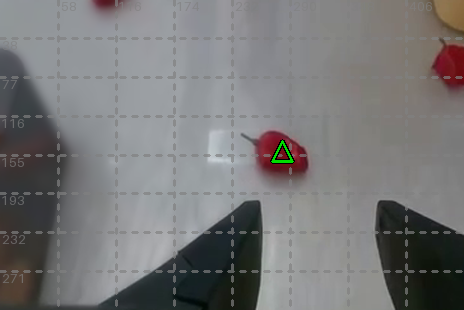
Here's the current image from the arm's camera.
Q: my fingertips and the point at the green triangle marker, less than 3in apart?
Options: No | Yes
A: No
